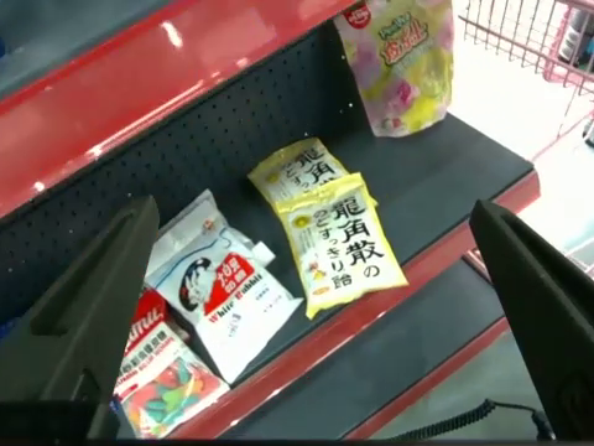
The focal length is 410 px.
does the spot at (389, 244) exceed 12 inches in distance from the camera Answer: yes
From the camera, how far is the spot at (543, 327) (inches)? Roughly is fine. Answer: 4
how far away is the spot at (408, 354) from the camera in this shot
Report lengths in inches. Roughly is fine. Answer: 34
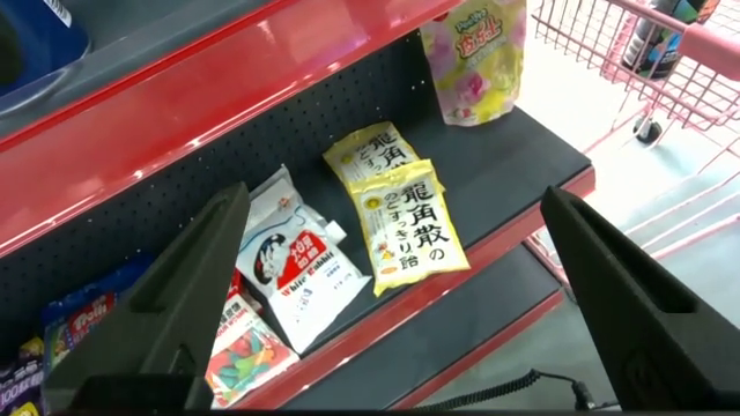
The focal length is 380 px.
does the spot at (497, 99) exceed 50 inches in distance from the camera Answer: no
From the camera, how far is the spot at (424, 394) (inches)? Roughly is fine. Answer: 33
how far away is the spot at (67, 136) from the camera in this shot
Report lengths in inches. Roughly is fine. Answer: 6
